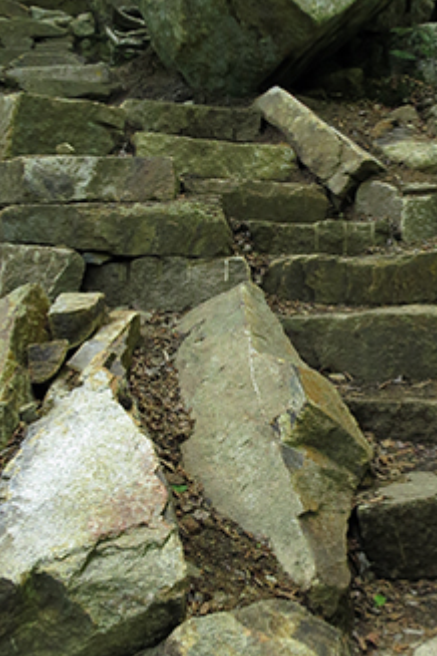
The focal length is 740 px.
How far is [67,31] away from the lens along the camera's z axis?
1023 cm

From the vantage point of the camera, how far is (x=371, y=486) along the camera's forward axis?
3.87m

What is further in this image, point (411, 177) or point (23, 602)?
point (411, 177)

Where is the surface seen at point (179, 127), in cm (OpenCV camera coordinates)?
(-37, -191, 704)

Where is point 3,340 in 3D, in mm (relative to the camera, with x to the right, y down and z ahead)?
(-1063, 57, 3742)

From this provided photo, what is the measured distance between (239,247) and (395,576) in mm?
2897

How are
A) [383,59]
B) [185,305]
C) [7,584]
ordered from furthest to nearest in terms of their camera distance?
[383,59] > [185,305] > [7,584]

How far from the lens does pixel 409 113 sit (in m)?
7.92

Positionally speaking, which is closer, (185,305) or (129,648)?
(129,648)

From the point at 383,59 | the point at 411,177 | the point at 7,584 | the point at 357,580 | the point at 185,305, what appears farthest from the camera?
the point at 383,59

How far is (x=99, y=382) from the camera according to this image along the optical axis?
3.63 m

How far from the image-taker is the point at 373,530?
3612mm

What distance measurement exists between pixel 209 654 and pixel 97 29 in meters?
8.88

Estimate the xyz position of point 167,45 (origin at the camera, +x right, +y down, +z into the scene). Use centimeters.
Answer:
(-53, -295, 767)

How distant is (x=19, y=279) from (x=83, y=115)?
1857mm

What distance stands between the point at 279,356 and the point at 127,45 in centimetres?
623

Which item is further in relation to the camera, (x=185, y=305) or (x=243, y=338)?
(x=185, y=305)

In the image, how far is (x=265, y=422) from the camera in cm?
364

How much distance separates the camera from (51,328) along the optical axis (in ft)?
13.7

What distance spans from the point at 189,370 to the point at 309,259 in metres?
1.64

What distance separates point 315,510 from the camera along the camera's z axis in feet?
11.0

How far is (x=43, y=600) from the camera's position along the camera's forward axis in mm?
2724

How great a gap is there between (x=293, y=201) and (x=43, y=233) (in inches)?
83.0
